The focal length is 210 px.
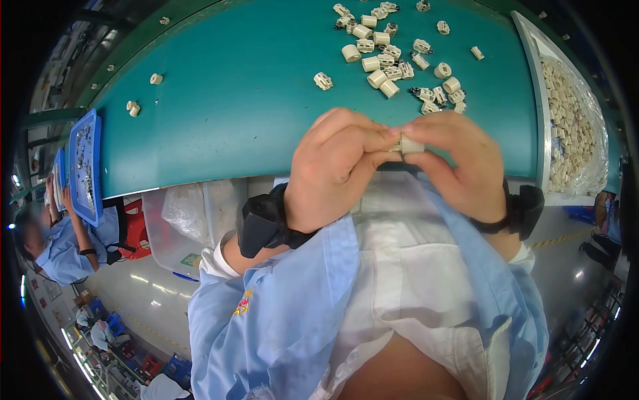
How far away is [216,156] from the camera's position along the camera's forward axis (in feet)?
0.867

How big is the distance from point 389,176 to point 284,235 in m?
0.194

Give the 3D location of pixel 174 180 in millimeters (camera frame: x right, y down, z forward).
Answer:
(-257, -50, 283)

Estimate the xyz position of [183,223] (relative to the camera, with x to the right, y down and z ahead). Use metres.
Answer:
(-0.608, 0.062, 0.738)

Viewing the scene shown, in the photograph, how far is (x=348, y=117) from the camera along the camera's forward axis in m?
0.135

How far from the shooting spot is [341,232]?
0.179 meters

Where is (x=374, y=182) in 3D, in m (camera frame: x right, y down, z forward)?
(0.076, -0.040, 0.296)

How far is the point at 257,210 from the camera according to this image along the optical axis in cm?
16.0

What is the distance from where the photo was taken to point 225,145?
258 millimetres

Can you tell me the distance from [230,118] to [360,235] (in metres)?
0.231

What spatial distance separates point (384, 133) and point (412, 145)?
0.084 feet

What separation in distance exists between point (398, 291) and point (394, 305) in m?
0.013

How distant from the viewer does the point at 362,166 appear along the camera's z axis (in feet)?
0.529

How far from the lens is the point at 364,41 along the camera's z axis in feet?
0.626

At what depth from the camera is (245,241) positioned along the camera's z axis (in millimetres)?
183

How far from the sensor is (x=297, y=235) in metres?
0.206

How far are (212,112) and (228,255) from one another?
0.683ft
